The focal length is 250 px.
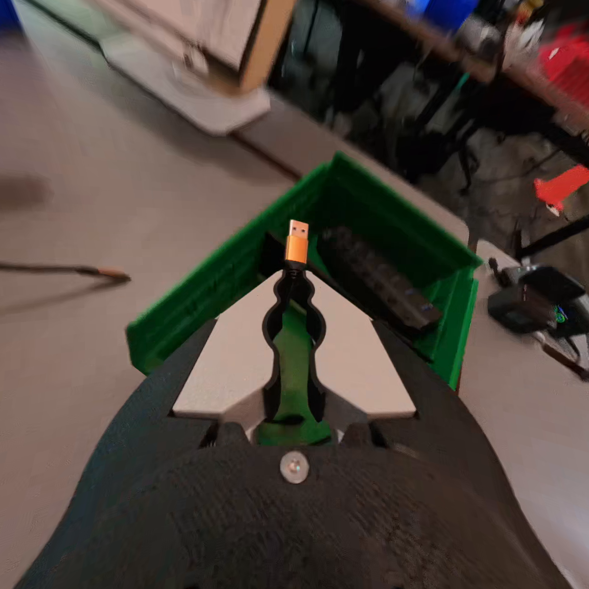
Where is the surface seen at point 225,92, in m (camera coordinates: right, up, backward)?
(-0.081, 0.235, -0.288)

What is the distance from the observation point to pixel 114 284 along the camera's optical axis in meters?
0.247

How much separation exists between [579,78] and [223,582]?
177.5 centimetres

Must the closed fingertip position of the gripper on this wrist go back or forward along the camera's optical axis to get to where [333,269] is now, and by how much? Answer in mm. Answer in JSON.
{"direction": "forward", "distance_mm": 162}

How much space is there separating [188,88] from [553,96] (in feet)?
4.800

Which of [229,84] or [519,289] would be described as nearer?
[229,84]

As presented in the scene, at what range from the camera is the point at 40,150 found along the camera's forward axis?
280mm

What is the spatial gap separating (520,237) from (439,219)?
2.110m

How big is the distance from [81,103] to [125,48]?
0.152 meters

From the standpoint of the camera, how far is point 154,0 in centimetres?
25.9

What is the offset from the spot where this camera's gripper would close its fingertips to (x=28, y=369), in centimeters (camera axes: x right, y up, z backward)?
(-21.5, -7.5, -4.8)

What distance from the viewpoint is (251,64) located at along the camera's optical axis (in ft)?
0.878

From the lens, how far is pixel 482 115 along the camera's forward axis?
4.741 feet

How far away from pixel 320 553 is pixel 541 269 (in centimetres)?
50.7

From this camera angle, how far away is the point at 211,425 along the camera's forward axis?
0.061 metres

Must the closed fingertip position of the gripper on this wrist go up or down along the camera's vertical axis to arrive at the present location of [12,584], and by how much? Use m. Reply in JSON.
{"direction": "down", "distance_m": 0.198}

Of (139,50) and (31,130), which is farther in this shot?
(139,50)

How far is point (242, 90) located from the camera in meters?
0.282

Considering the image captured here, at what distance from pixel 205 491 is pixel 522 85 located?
5.821ft

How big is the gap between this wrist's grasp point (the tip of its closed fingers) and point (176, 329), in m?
0.112

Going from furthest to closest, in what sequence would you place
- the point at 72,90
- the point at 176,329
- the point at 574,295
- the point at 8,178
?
the point at 574,295, the point at 72,90, the point at 8,178, the point at 176,329

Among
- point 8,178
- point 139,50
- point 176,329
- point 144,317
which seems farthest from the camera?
point 139,50

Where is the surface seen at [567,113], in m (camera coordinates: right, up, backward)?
(1.142, 0.758, -1.032)

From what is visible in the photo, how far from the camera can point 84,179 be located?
0.927 ft

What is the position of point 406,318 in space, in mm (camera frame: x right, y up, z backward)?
(109, -24, -241)

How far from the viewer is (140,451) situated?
0.182 feet

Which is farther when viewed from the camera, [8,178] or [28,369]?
[8,178]
